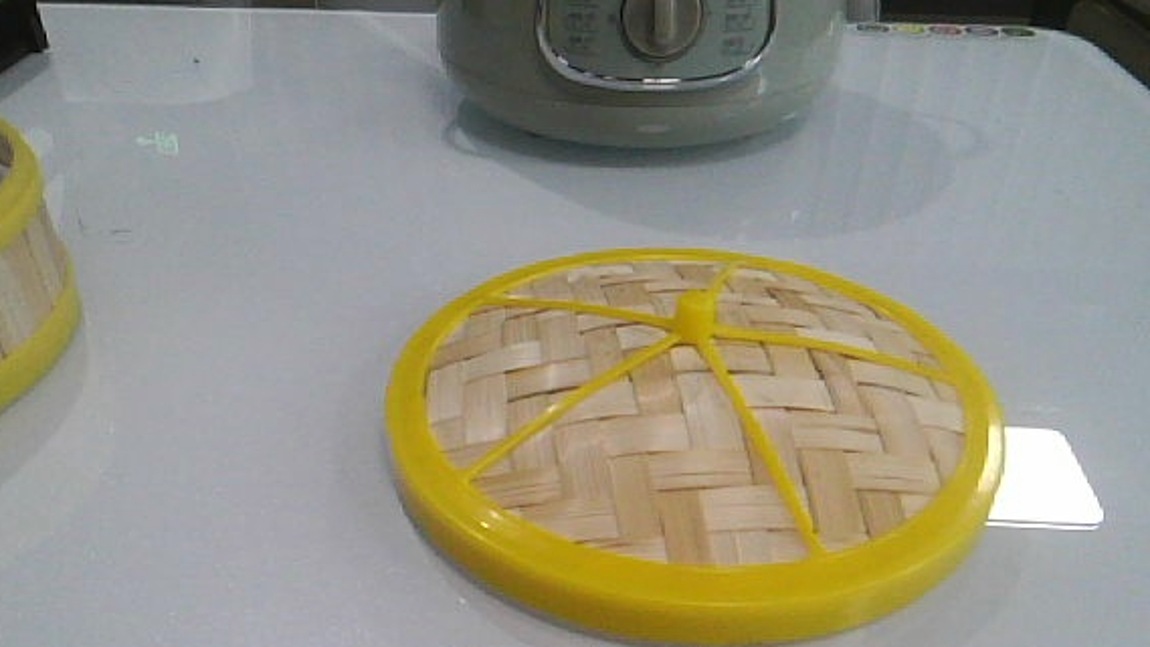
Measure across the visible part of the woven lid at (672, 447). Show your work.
Physical span ≈ 20.9 cm
Endpoints: (391, 447), (1003, 447)
Span in pixels = 1003 − 391 = 612 px
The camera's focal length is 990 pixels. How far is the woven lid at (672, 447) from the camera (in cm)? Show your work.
Depth = focal length × physical span ÷ span in pixels = 990 × 20.9 ÷ 612 = 33.8 cm
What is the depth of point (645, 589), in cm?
28.8
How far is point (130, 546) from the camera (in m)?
0.325
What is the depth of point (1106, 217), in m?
0.528
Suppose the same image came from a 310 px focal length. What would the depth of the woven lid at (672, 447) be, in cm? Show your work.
Depth = focal length × physical span ÷ span in pixels = 310 × 20.9 ÷ 612 = 10.6 cm
